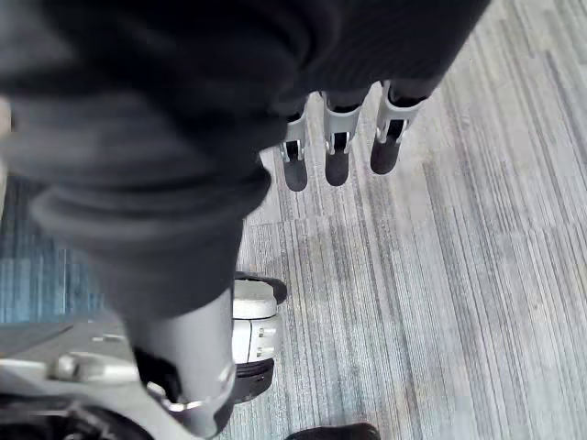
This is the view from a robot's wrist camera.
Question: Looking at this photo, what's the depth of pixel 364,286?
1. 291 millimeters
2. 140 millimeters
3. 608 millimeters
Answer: 3

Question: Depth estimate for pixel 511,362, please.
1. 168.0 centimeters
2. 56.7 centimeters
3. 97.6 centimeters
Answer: 2

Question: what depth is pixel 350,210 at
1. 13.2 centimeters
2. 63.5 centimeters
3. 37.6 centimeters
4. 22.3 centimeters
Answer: 2

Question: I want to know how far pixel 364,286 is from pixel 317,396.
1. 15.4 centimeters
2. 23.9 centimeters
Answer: 2

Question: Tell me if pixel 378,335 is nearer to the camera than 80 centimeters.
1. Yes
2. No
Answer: 1

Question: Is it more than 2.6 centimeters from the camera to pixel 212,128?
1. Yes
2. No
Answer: 1

